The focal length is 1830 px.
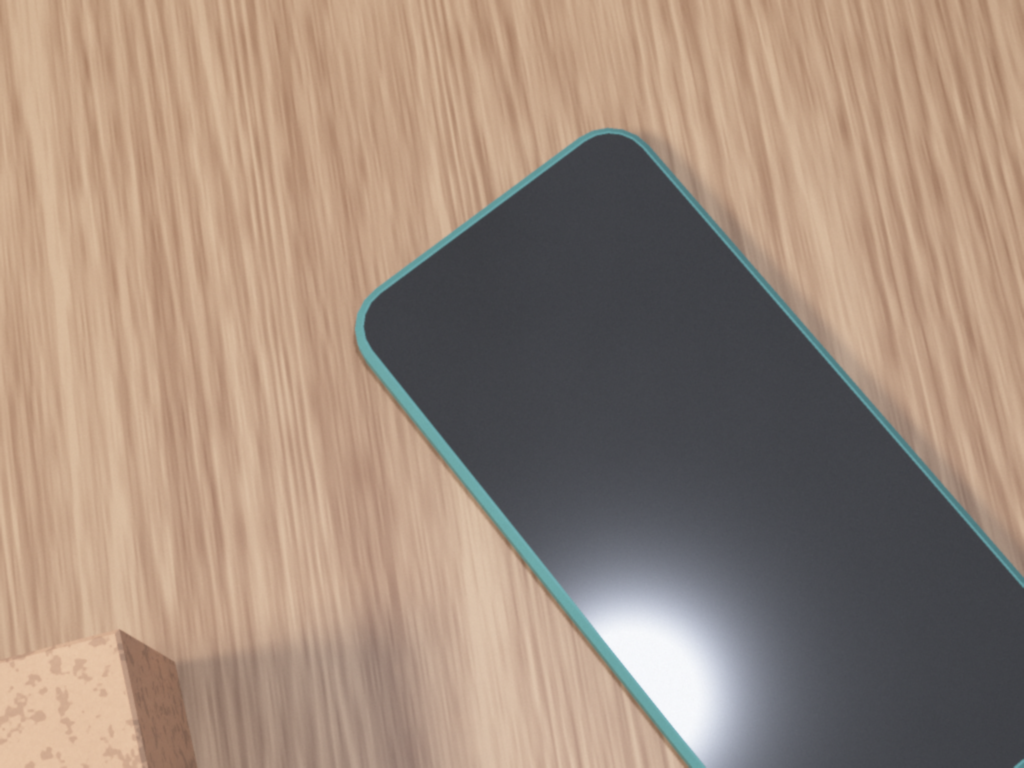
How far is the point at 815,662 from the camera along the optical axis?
0.37 metres

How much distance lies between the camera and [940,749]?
36.6 centimetres

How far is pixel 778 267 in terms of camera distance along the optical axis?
1.314ft

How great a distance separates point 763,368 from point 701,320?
1.7 centimetres

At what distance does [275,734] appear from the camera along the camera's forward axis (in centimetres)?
37.5

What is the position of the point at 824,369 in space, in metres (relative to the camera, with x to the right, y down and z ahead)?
(0.066, -0.003, 0.386)

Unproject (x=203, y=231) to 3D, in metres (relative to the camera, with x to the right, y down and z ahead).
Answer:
(-0.068, -0.034, 0.403)

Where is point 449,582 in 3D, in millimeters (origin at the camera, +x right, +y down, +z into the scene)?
(-13, 42, 383)

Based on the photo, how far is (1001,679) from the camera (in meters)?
0.37

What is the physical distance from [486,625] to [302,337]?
7.4 centimetres

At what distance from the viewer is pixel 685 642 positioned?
37.2 cm

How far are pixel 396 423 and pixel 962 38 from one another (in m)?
0.15

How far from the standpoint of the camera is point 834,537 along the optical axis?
0.38 metres

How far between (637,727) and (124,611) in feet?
0.36

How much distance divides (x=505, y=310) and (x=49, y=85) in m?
0.12

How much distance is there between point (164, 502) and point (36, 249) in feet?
0.21

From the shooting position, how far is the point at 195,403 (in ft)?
1.29

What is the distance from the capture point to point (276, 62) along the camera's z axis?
0.41m
